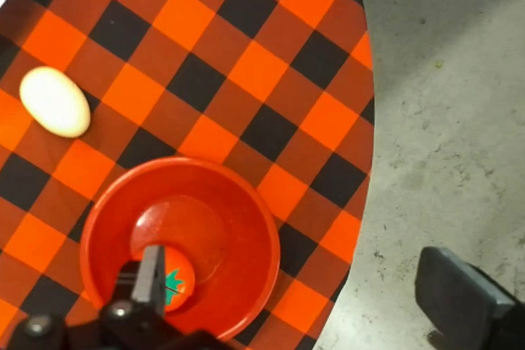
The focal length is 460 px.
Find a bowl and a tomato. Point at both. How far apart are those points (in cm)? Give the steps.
Bowl: at (234, 235), depth ≈ 41.8 cm
Tomato: at (181, 279), depth ≈ 40.1 cm
Gap across the image ≈ 6.1 cm
Depth gap = 41.8 - 40.1 = 1.7 cm
Distance = √(gap across the image² + depth gap²) = √(6.1² + 1.7²) = 6.3 cm
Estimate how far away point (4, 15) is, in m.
0.395
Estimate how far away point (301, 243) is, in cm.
43.8
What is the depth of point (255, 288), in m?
0.389
